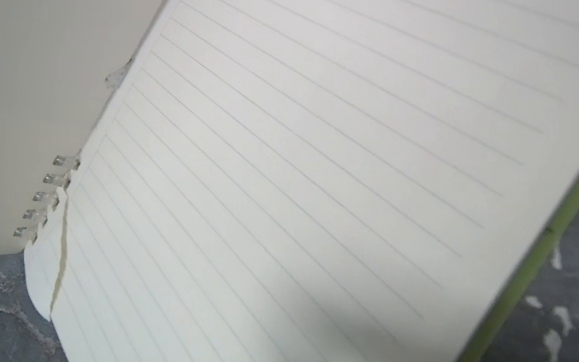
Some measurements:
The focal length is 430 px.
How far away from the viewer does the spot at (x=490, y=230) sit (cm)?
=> I'd estimate 10.3 cm.
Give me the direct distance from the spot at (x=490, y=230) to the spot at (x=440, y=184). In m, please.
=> Best guess: 0.016 m.
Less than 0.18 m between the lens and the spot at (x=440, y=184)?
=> Yes.
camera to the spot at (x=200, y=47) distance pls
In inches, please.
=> About 6.9 in.
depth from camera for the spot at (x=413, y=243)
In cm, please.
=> About 11.3 cm.
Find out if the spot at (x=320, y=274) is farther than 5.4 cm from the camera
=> Yes.
